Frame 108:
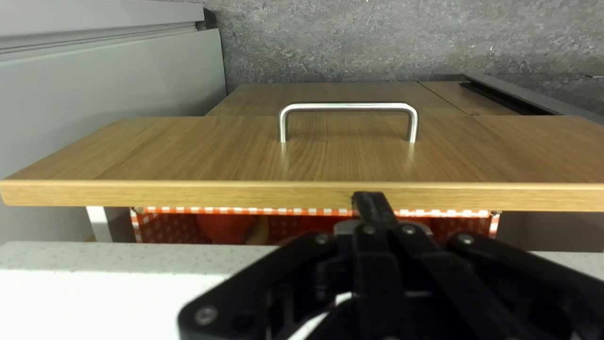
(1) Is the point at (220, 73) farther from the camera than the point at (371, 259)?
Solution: Yep
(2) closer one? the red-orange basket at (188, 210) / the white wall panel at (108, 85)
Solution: The red-orange basket
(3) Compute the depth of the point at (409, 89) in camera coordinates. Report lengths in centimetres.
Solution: Approx. 78.9cm
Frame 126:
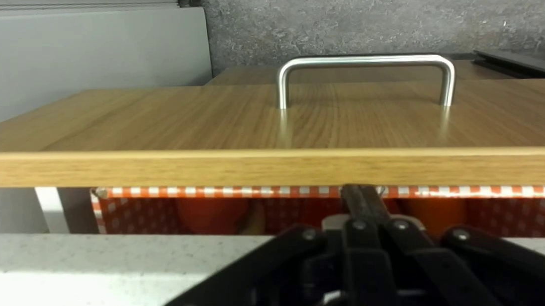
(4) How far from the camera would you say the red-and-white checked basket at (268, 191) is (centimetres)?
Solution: Approx. 17.5cm
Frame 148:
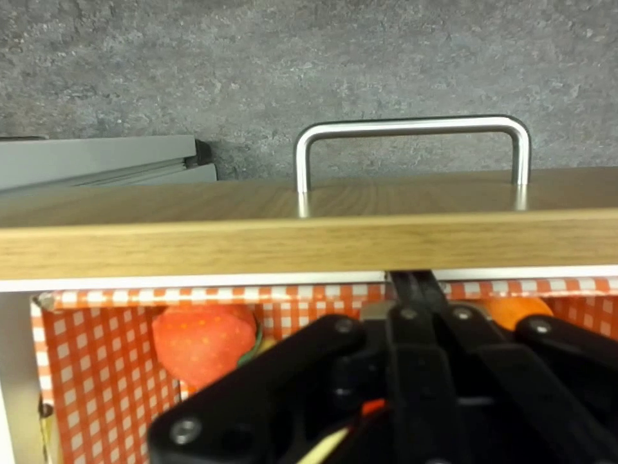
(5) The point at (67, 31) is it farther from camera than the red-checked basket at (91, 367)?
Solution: Yep
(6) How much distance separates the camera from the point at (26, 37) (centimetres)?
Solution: Approx. 98.7cm
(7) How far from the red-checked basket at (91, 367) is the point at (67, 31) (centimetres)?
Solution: Approx. 94.8cm
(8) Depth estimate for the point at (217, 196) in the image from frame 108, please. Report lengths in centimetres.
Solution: Approx. 21.4cm
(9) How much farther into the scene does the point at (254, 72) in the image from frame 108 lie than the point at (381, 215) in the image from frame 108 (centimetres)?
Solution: Approx. 85.5cm
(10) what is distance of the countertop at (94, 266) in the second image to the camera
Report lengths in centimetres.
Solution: Approx. 16.1cm
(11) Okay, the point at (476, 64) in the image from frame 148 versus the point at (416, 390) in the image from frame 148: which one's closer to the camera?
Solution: The point at (416, 390) in the image from frame 148
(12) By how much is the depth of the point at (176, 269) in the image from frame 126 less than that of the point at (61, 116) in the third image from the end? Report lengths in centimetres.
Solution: 21.1cm
